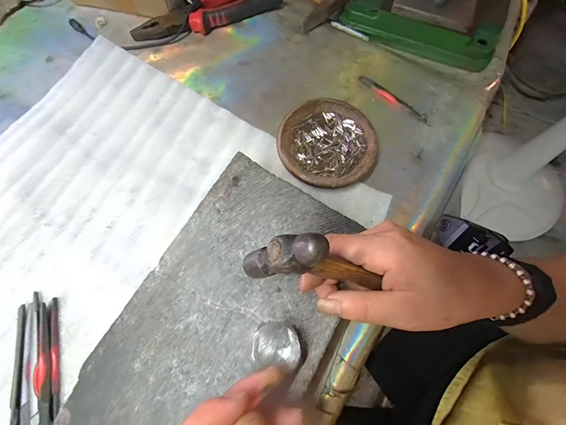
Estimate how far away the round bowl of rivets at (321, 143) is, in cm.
34.0
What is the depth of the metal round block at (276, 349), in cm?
21.5
